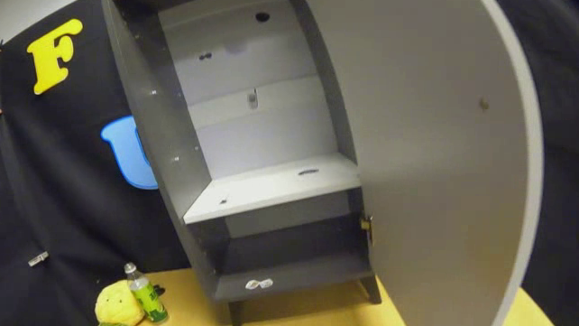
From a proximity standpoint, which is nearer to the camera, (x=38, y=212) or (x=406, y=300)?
(x=406, y=300)

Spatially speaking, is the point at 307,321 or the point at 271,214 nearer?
the point at 307,321

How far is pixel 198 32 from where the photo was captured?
2.336 ft

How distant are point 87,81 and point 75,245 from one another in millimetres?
665

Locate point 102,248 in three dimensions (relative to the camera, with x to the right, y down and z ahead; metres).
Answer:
(-0.663, 0.318, 0.855)

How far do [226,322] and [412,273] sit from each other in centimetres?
45.7

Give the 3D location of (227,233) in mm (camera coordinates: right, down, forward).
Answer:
(-169, 219, 777)

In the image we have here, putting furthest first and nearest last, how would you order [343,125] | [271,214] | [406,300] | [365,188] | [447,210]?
[271,214] → [343,125] → [365,188] → [406,300] → [447,210]

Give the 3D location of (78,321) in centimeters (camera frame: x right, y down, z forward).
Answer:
(-82.5, 66.6, 77.3)

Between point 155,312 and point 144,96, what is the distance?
0.569 metres

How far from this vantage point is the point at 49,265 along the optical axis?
770mm

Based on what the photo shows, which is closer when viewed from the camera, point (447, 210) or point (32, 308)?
point (447, 210)

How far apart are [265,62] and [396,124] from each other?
0.512 m

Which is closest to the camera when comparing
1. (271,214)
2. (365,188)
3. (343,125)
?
(365,188)

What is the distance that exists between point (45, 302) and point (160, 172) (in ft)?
2.851

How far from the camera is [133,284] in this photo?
57.1cm

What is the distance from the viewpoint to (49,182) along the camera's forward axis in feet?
2.608

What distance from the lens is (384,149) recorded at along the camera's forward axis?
1.226ft

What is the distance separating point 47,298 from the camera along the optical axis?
0.700 metres

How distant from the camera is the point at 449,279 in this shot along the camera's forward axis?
9.61 inches

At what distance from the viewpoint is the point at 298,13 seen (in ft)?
2.283

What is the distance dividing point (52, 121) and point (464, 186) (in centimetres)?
113.9

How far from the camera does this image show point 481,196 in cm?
19.2
